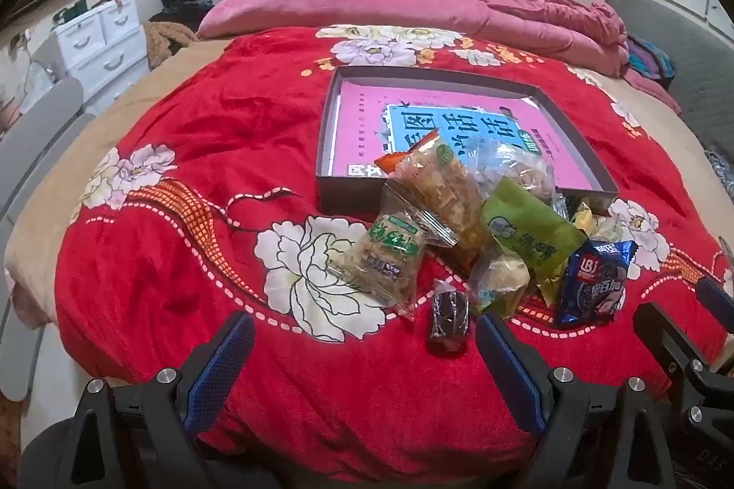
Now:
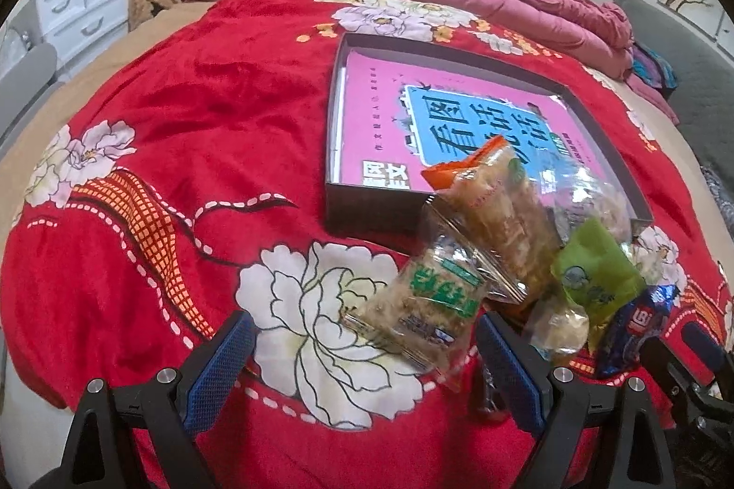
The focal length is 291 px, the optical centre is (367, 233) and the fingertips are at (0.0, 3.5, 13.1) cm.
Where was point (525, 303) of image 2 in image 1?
[468, 254]
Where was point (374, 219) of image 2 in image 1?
[353, 202]
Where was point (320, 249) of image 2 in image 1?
[313, 220]
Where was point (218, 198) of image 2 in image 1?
[244, 192]
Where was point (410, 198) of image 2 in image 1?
[375, 183]
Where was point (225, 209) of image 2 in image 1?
[248, 199]
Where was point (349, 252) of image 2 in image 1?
[332, 222]
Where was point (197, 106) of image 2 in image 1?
[224, 132]
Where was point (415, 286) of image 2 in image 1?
[371, 235]
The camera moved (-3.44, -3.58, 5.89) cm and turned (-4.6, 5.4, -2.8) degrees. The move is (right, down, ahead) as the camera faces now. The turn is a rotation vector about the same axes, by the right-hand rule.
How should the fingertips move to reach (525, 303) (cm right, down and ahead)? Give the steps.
In image 1: (468, 254)
Lens distortion: too large to triangulate
Estimated depth: about 13.8 cm
Right of the camera: about 8.5 cm
Down from the camera: about 3.8 cm
From the fingertips = (right, down, depth) - fingertips = (8.5, 3.8, 13.8) - (0.0, 3.5, 13.1) = (8.5, 0.3, 0.7) cm
Between the fingers? no
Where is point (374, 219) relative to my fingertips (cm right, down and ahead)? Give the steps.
In image 1: (353, 202)
Lens distortion: small
Without the rotation = (353, 202) rotated by (4.6, -5.4, 2.8) degrees = (327, 176)
Parallax in x = 327 - 374 = -47 px
Pixels from centre = 327 - 367 = -40 px
Depth = (focal length * move right - pixels from centre * move ahead) / parallax = (291 * (-3.44) - (-40) * 5.89) / (-47) = (-1001.04 - (-235.6)) / (-47) = -765.44 / (-47) = 16.3 cm
Right of the camera = (x - centre x) * depth / focal length = (374 - 367) * 16.3 / 291 = 0.4 cm
Down from the camera = (y - centre y) * depth / focal length = (219 - 233) * 16.3 / 291 = -0.8 cm
From the fingertips = (right, down, depth) - fingertips = (0.4, -0.8, 16.3) - (0.0, 3.5, 13.1) = (0.4, -4.3, 3.2) cm
Between the fingers? no
